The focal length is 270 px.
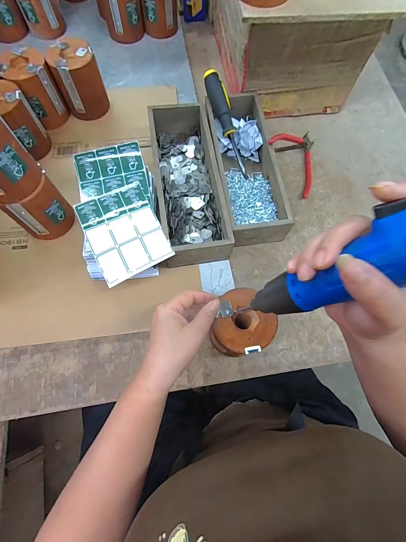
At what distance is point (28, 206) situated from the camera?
36.3cm

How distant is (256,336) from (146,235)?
0.20 metres

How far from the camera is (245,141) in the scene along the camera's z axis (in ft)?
1.59

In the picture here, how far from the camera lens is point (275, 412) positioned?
38.4 centimetres

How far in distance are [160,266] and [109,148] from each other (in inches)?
7.86

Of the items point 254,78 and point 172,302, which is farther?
point 254,78

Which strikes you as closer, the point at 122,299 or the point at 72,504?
the point at 72,504

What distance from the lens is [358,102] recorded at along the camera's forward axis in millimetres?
589

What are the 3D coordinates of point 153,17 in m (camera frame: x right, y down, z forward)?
(-0.108, -0.556, 0.589)

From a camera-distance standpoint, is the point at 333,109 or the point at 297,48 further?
the point at 333,109

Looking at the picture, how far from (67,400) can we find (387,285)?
15.85 inches

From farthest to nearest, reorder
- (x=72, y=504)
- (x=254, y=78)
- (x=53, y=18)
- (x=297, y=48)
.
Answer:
(x=53, y=18) → (x=254, y=78) → (x=297, y=48) → (x=72, y=504)

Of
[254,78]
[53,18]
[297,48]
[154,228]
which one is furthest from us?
[53,18]

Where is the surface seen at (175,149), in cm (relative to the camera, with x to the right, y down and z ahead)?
(-5.1, -22.7, 49.9)

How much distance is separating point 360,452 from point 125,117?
2.171 ft

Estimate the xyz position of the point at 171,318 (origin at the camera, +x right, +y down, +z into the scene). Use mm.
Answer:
(-33, 50, 284)

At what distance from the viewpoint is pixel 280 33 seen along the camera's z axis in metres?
0.42

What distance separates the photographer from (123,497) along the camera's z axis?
234mm

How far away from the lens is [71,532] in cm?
22.2

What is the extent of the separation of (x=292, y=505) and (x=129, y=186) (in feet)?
1.34

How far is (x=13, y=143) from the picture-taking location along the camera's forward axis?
1.030ft

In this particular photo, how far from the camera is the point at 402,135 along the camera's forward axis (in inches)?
21.40

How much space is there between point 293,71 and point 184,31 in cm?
35.3
